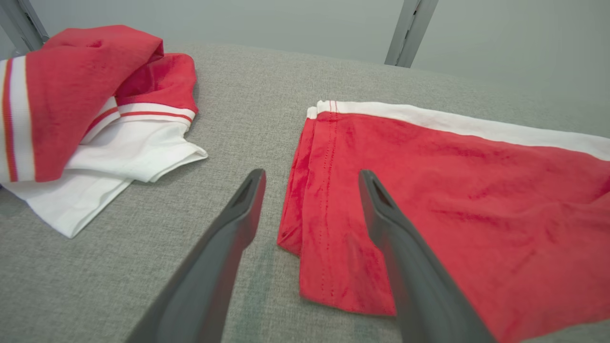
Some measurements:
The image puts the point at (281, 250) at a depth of 14 cm.
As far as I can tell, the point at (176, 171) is 17 cm from the camera.
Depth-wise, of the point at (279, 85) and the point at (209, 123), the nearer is the point at (209, 123).
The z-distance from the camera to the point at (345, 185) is 16 cm.
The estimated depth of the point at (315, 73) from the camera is 29 cm.
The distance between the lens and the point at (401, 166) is 17 cm.
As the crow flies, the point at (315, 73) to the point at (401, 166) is 17 cm.
